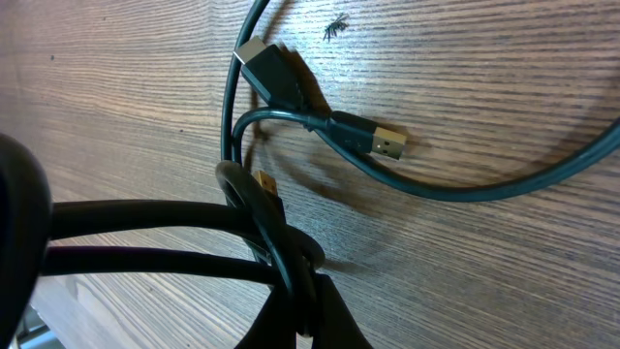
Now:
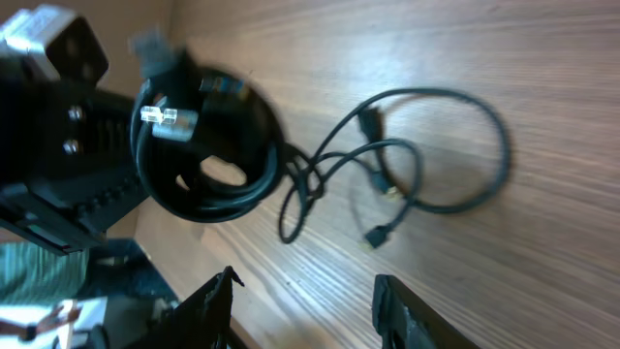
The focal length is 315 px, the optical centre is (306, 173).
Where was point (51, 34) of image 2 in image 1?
out of view
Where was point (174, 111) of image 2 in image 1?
moved
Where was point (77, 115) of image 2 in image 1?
out of view
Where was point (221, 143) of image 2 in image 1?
moved
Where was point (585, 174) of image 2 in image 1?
[607, 209]
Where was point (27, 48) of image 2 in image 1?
out of view
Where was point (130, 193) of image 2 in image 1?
moved
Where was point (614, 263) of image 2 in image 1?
out of view
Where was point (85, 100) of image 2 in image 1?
moved
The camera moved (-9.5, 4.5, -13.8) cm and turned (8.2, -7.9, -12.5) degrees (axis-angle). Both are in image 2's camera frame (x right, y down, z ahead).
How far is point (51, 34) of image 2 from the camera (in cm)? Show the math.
Match in image 1: out of view, so can't triangulate
Depth ≈ 17.8 cm
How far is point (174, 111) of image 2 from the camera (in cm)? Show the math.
Match in image 1: it moved, so can't triangulate
Depth ≈ 11.0 cm
